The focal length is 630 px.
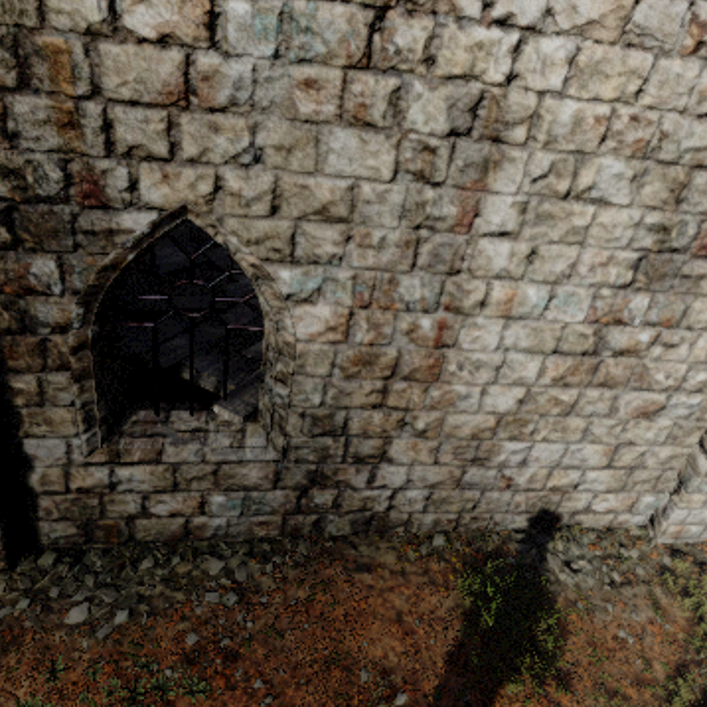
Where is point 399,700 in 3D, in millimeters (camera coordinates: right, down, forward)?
(543, 3588, 7494)

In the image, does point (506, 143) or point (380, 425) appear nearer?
point (506, 143)

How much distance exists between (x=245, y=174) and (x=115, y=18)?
1475mm

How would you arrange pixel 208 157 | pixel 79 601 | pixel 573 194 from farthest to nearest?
1. pixel 79 601
2. pixel 573 194
3. pixel 208 157

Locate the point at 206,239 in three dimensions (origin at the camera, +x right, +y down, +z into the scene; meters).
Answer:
(-2.61, -2.12, 11.41)

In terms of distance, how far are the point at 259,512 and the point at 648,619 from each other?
5.03 meters

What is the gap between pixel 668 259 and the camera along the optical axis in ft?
19.8

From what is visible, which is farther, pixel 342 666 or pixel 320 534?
pixel 320 534

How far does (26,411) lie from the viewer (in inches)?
268

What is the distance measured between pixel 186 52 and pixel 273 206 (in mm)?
1444

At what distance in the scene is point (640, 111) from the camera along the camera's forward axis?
491 centimetres

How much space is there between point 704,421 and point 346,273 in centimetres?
508

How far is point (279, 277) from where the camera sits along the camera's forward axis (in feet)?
19.5

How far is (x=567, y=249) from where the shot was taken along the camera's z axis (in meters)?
5.88

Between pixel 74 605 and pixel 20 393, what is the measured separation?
2739 mm

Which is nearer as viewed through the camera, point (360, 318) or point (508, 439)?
point (360, 318)

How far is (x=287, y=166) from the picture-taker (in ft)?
16.8

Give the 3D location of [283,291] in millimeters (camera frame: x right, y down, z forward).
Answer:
(-647, -634, 6048)

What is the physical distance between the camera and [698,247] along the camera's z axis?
596 centimetres

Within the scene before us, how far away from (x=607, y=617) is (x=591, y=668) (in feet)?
2.32

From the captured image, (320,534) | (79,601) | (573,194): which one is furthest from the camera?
(320,534)

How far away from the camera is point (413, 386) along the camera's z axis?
704 cm

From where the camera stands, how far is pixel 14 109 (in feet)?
15.1
